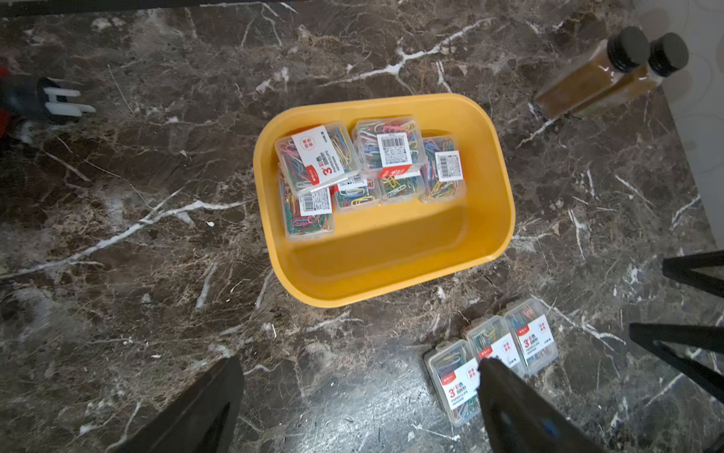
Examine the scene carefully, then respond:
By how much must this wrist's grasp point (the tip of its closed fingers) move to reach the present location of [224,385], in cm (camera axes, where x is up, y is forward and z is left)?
(0.1, -1.1, 4.4)

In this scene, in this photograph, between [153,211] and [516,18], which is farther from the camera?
[516,18]

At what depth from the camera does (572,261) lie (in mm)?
356

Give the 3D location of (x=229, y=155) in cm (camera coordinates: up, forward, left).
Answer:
(6.9, 26.3, 13.4)

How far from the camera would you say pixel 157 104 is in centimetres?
25.3

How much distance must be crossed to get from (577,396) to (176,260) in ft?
1.66

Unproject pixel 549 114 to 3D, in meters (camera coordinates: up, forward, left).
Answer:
(0.151, 0.366, -0.277)

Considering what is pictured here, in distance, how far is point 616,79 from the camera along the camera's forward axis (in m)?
0.29

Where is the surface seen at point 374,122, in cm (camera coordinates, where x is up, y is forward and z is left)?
(9.5, 24.9, -1.6)

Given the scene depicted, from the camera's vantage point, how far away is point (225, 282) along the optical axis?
250 mm

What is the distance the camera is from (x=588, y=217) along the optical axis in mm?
372

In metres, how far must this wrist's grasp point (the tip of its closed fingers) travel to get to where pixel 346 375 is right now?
0.20

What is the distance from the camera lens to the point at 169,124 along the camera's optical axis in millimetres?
253

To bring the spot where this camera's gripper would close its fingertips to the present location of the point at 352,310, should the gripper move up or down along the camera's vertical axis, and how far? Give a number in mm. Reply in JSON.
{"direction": "down", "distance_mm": 35}

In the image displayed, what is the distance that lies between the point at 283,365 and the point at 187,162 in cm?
21.3

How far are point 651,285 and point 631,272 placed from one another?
1.64 inches

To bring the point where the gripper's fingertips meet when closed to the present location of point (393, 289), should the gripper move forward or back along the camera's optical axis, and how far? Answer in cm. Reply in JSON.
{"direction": "forward", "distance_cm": 12.6}

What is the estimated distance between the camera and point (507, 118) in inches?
14.04

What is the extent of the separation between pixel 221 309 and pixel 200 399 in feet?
0.65

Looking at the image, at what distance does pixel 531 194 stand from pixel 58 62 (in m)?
0.54

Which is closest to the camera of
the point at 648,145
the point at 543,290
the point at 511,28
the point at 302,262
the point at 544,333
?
the point at 302,262

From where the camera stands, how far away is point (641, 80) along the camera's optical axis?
30.9cm

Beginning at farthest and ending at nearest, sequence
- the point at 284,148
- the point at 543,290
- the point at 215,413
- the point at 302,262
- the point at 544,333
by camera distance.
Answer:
the point at 543,290
the point at 544,333
the point at 302,262
the point at 284,148
the point at 215,413

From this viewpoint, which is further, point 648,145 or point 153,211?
point 648,145

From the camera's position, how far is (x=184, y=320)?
238 millimetres

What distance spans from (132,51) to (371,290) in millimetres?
322

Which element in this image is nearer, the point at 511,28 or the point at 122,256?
the point at 122,256
